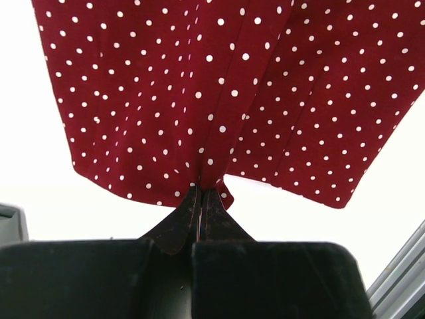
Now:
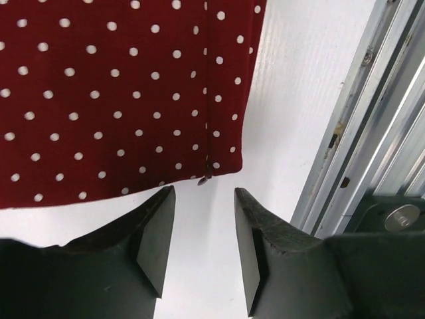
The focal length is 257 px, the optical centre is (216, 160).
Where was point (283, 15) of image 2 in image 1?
out of view
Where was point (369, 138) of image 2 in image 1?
out of view
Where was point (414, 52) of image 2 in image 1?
out of view
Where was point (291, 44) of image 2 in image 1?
out of view
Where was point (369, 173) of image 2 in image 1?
out of view
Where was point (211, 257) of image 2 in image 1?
hidden
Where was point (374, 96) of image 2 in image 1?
out of view
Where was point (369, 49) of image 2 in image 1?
out of view
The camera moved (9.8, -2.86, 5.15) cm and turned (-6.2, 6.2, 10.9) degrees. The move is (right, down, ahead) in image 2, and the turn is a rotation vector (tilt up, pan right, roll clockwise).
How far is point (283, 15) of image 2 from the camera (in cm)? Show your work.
In image 1: out of view, so can't triangulate
Depth ≈ 13.3 cm
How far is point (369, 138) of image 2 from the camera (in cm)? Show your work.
In image 1: out of view, so can't triangulate
Depth ≈ 18.9 cm
